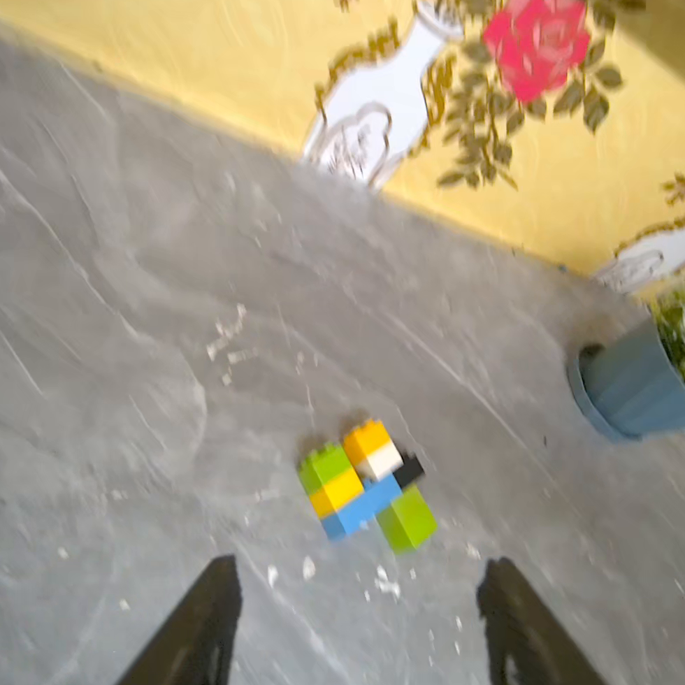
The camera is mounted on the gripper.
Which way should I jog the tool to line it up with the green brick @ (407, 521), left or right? right
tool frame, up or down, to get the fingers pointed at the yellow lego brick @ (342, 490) down
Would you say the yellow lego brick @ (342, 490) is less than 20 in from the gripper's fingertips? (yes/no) yes
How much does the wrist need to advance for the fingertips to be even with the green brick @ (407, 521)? 218 mm
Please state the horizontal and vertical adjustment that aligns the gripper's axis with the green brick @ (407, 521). 46 mm right, 232 mm down
